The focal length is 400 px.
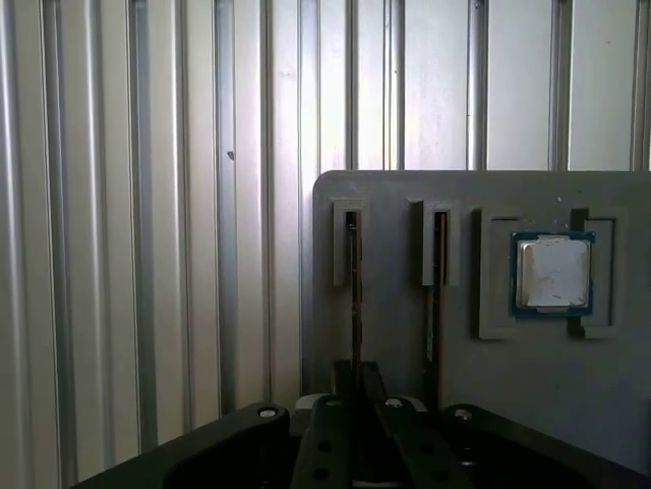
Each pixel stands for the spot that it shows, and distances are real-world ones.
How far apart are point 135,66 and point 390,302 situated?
161mm

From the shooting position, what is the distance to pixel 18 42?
0.18 m

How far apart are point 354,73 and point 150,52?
9.6 centimetres

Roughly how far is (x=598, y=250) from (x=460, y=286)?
61 mm

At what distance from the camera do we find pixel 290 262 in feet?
0.62

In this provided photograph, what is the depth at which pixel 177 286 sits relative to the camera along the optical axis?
0.624 ft

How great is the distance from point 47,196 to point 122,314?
6.6 centimetres

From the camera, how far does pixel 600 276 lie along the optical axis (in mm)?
175

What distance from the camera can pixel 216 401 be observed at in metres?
0.19

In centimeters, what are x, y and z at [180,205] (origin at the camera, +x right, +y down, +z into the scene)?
(-6.8, -2.1, 18.8)

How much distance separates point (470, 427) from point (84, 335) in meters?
0.18

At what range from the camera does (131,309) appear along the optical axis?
0.19 metres

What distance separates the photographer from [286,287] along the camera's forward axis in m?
0.19

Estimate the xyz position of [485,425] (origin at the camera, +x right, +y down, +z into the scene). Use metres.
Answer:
(0.040, 0.044, 0.100)

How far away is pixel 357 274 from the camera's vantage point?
7.10 inches

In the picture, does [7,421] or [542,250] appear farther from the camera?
[7,421]

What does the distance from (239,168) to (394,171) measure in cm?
7.2

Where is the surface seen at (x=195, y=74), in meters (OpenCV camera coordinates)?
(-0.061, -0.081, 0.186)

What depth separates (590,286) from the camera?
0.17 metres
